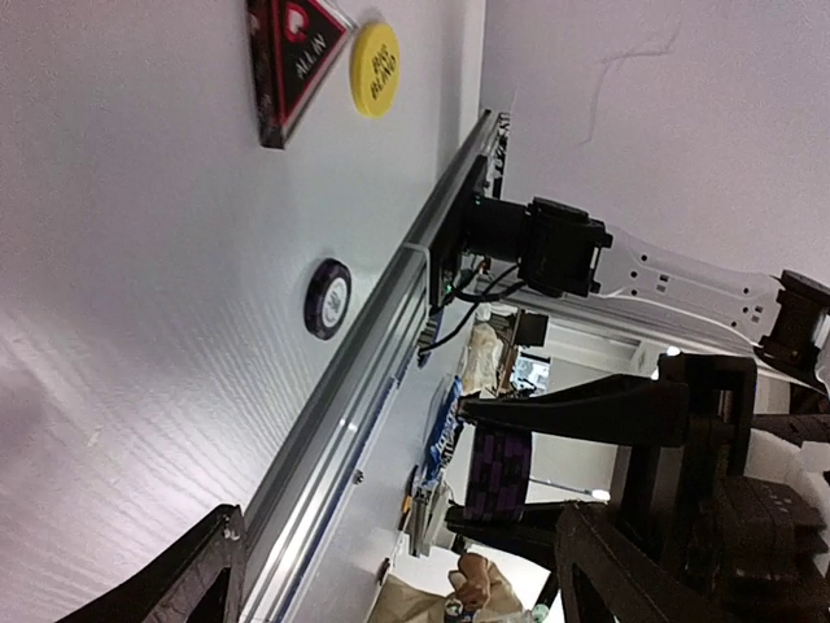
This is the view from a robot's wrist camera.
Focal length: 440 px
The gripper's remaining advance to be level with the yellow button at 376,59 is 17 centimetres.
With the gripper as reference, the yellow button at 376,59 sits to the left.
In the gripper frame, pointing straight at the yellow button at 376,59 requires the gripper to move up.
